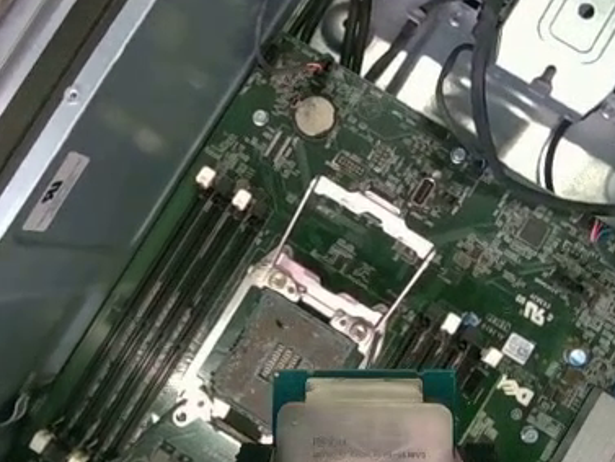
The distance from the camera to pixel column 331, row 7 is 0.344m.
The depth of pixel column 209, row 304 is 0.321m.
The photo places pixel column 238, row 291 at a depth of 0.321m.
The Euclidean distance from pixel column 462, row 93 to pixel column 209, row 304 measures 0.169m.
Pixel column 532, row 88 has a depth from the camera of 0.244m.
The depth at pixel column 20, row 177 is 0.179m.
